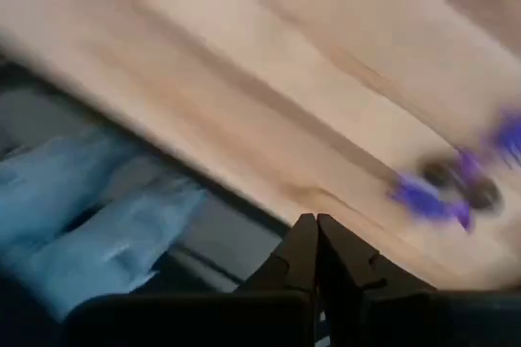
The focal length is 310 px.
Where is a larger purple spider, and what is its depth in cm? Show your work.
Pixel: (415, 193)
Opposite edges: (395, 186), (471, 224)
Size in the image = √((471 − 395)² + (224 − 186)²) = 85 px
Real size ≈ 5.7 cm
Depth = focal length × real size / size in the image = 310 × 5.7 / 85 = 20.8 cm
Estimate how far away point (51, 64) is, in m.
0.238
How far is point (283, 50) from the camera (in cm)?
18.1
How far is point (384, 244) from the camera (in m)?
0.244
